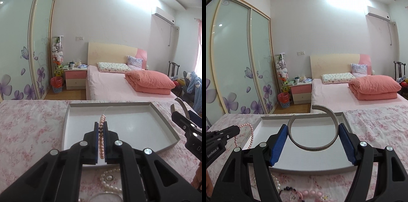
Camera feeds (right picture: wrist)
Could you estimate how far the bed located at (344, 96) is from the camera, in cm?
121.2 centimetres.
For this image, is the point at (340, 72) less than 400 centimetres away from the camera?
Yes.
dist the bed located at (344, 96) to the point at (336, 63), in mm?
1115 millimetres.
